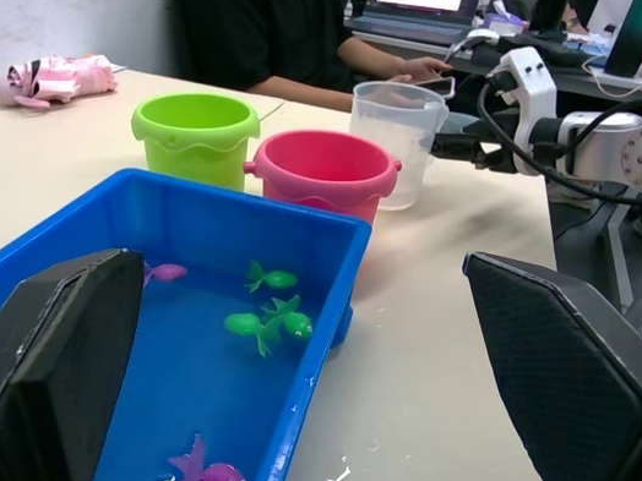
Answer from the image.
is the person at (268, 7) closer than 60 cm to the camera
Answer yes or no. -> no
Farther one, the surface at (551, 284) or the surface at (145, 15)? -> the surface at (145, 15)
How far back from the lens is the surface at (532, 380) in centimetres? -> 7.9 cm
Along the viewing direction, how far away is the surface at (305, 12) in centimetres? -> 107.4 cm
